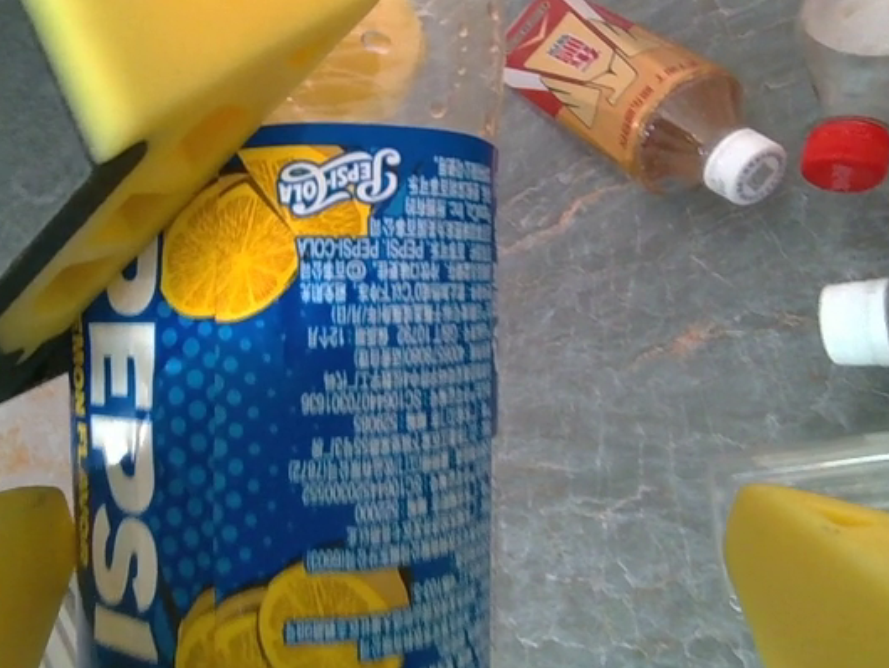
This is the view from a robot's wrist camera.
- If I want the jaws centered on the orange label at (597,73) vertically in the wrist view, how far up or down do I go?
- 1.7 centimetres up
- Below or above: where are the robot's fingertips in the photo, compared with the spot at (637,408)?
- below
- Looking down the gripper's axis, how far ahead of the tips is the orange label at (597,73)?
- approximately 27.4 centimetres
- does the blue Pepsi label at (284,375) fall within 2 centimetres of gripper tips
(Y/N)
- N
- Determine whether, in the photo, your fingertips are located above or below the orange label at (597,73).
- below
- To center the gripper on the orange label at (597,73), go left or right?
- right
